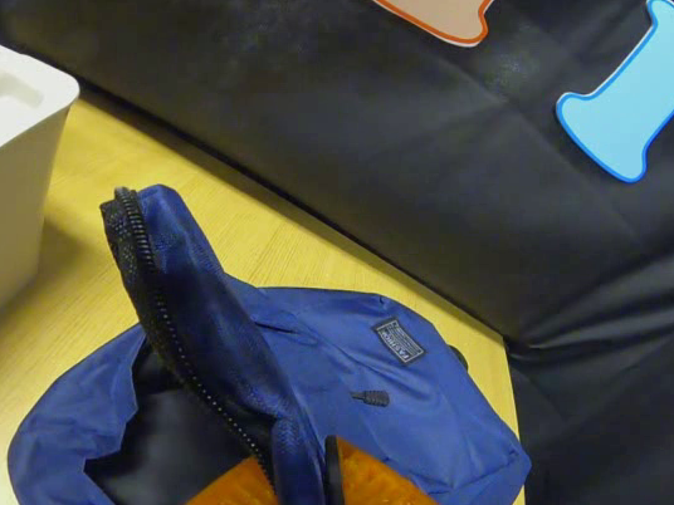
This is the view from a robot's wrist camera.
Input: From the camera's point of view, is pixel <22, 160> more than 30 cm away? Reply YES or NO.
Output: NO
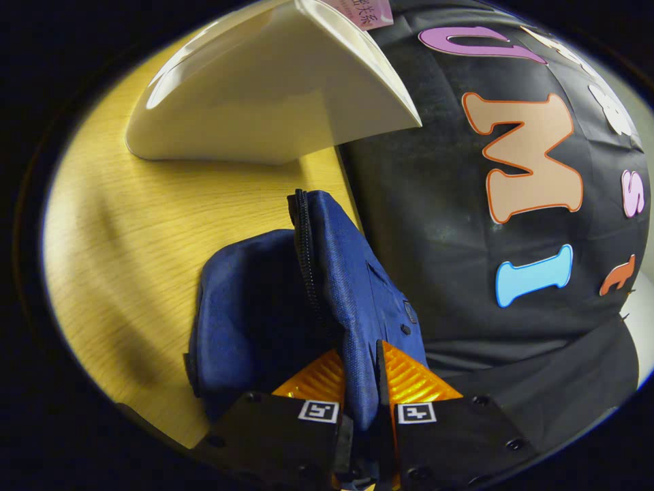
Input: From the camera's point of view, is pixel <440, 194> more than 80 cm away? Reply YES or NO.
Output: NO
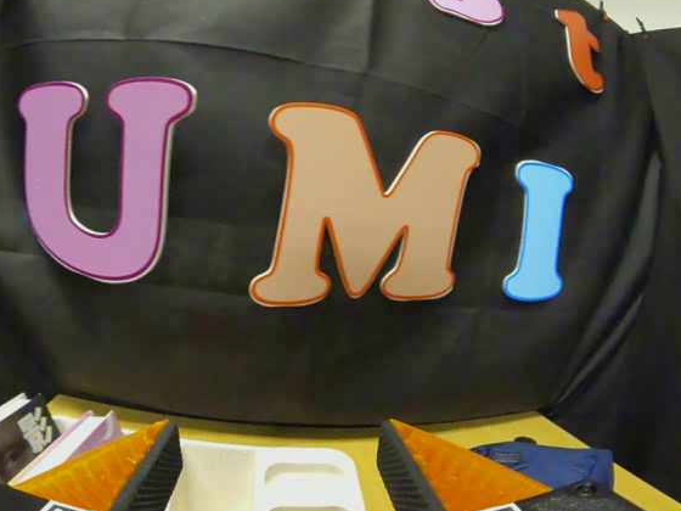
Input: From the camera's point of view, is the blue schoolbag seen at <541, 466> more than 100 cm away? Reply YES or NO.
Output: NO
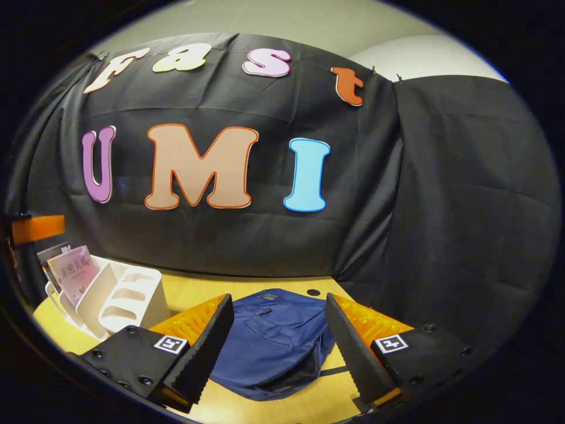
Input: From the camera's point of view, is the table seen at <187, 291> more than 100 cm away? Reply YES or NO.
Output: NO
